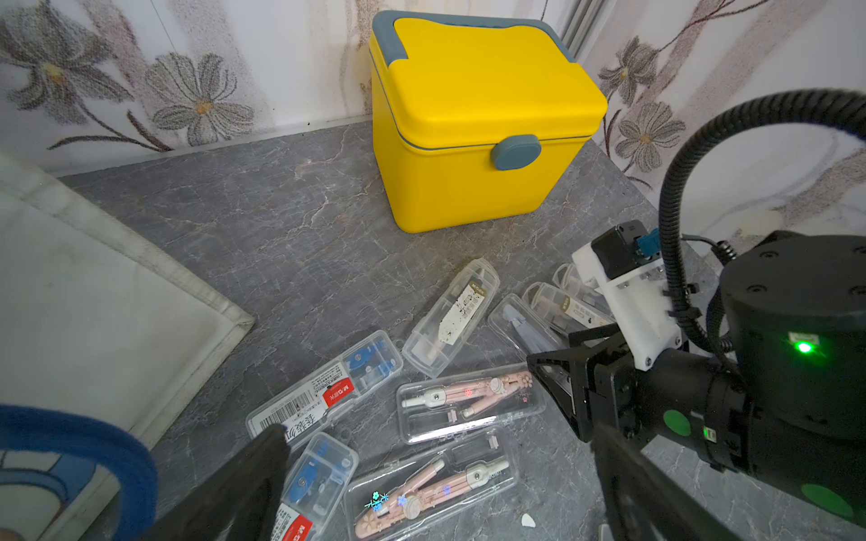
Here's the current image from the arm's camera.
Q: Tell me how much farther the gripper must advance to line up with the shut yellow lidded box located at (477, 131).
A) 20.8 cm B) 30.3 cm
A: A
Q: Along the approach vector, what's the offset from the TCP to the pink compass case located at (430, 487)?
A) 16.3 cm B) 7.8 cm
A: B
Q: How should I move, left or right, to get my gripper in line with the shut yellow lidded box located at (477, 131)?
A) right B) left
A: A
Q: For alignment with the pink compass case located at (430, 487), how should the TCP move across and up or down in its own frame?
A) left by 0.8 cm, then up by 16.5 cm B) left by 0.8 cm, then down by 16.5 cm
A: B
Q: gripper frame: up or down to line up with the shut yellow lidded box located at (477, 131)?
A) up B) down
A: A
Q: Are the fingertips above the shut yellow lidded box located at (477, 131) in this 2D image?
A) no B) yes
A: A
